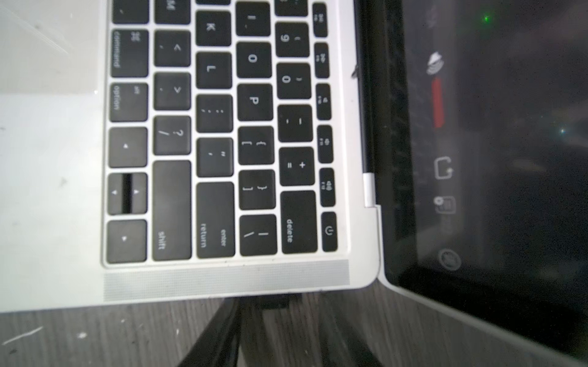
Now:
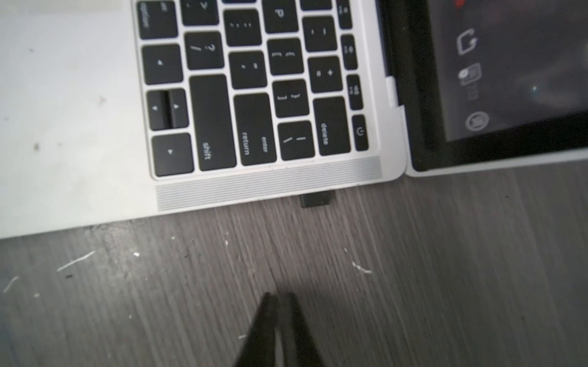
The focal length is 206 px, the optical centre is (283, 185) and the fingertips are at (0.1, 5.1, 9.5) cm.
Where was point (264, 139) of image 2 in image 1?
[224, 231]
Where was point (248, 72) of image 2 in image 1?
[215, 160]
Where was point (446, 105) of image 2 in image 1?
[419, 226]
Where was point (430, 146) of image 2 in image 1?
[402, 262]
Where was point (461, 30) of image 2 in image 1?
[439, 154]
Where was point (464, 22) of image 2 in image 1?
[442, 146]
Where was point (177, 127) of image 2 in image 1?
[135, 212]
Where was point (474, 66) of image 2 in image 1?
[449, 198]
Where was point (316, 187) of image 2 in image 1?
[275, 289]
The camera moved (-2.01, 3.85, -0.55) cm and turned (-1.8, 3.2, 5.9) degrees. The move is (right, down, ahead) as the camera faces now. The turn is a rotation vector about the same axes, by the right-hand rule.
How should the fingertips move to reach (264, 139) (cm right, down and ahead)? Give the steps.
Match in image 1: (224, 231)
Lens distortion: small
With the camera's turn undone = (224, 231) rotated by (1.8, -3.2, -5.9) degrees = (217, 231)
Parallax in y = 231 - 139 = 92 px
Pixels from centre = 231 - 185 = 46 px
Depth = (focal length * move down - pixels from centre * move ahead) / parallax = (206 * 3.85 - 46 * (-0.55)) / 92 = (793.1 - (-25.3)) / 92 = 818.4 / 92 = 8.9 cm
Right of the camera = (x - centre x) * depth / focal length = (264 - 283) * 8.9 / 206 = -0.8 cm
Down from the camera = (y - centre y) * depth / focal length = (139 - 185) * 8.9 / 206 = -2.0 cm
From the fingertips = (right, down, depth) - fingertips = (-0.8, -2.0, 8.9) - (0.1, 5.1, 9.5) = (-0.9, -7.1, -0.6) cm
Between the fingers? no
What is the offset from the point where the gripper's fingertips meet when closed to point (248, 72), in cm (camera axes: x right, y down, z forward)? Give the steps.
Match in image 1: (215, 160)
Lens distortion: small
With the camera's turn undone = (215, 160) rotated by (1.8, -3.2, -5.9) degrees = (199, 161)
Parallax in y = 161 - 72 = 89 px
Pixels from centre = 161 - 185 = -24 px
Depth = (focal length * move down - pixels from centre * move ahead) / parallax = (206 * 3.85 - (-24) * (-0.55)) / 89 = (793.1 - 13.2) / 89 = 779.9 / 89 = 8.8 cm
Right of the camera ≈ -1.5 cm
Down from the camera ≈ -4.5 cm
From the fingertips = (right, down, depth) - fingertips = (-1.5, -4.5, 8.8) - (0.1, 5.1, 9.5) = (-1.6, -9.6, -0.7) cm
Between the fingers? no
